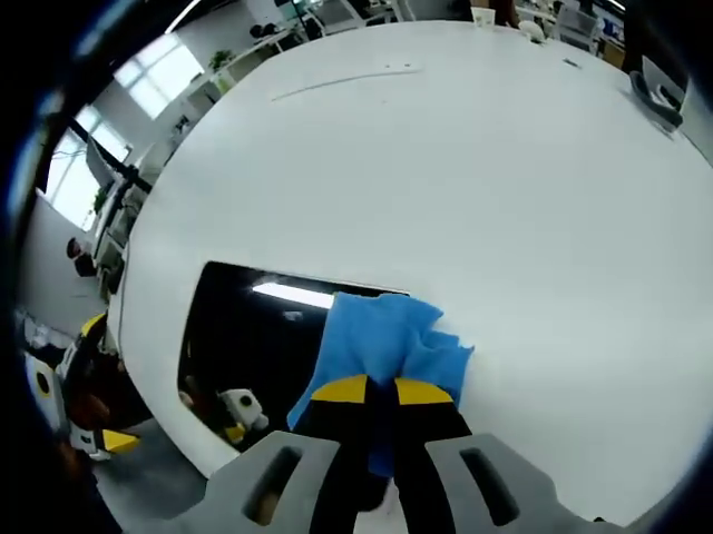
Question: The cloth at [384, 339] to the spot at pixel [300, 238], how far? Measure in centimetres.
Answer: 11.8 cm

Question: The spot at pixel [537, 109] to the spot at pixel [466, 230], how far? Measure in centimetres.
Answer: 22.2 cm

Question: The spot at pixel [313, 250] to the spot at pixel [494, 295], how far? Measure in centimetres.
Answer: 13.5 cm

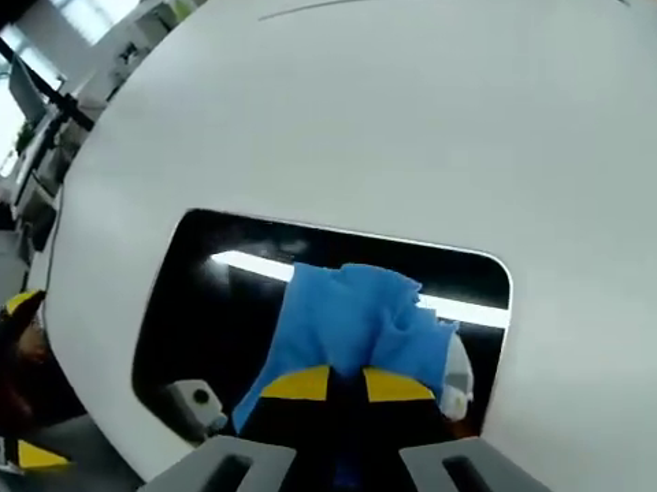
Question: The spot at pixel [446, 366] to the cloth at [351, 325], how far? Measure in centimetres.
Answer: 4.5 cm

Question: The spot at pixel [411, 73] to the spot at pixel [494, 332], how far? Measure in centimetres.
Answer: 20.0 cm

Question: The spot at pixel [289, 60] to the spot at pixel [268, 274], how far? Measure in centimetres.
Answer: 23.1 cm

